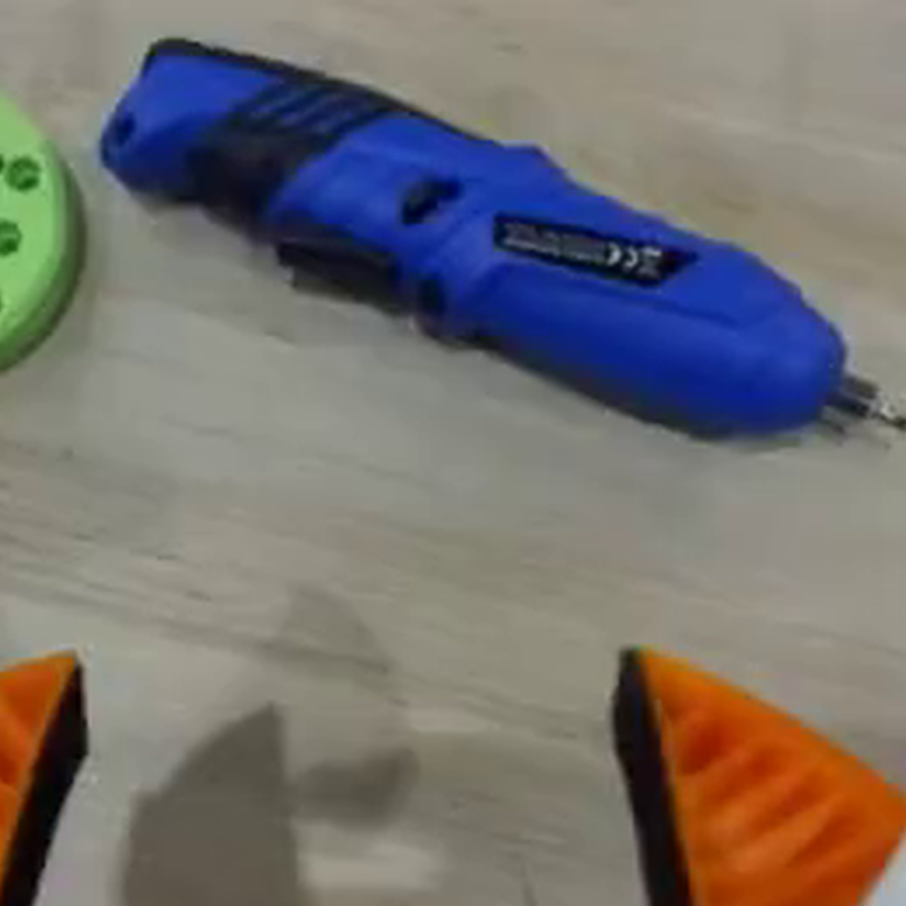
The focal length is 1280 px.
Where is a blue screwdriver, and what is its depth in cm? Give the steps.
Location: (473, 239)
Endpoints: (125, 98), (879, 399)
Size in pixels = √((879 - 125)² + (399 - 98)²) = 812 px
Actual size ≈ 22.2 cm
Depth = focal length × actual size / size in pixels = 1280 × 22.2 / 812 = 35.0 cm
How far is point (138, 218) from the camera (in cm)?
37.1
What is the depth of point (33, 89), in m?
0.376
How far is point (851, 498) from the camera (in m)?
0.357
